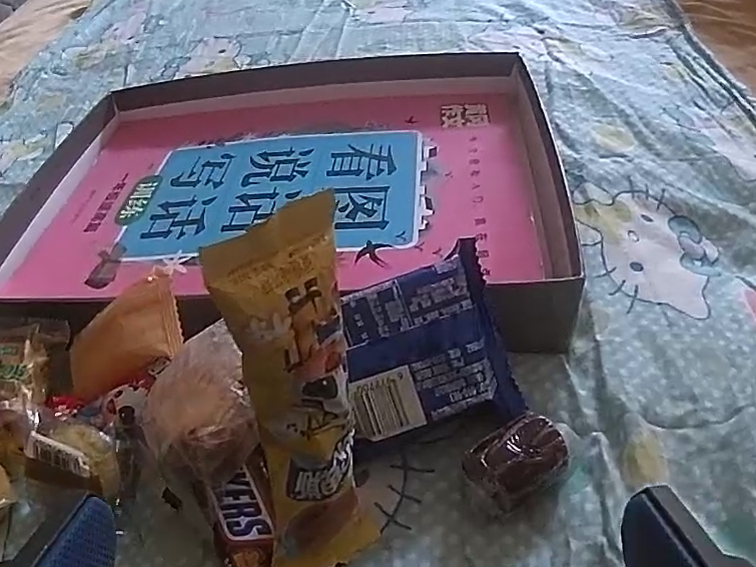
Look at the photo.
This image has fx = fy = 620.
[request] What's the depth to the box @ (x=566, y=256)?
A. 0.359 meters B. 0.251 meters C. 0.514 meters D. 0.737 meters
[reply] B
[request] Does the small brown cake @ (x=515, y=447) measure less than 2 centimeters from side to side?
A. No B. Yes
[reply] A
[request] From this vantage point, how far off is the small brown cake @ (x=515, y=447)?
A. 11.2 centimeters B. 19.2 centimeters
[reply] B
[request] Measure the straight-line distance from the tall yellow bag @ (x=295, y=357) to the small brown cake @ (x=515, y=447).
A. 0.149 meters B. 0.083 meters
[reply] B
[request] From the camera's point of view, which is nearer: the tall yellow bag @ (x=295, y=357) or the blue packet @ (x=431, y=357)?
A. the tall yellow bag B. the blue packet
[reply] A
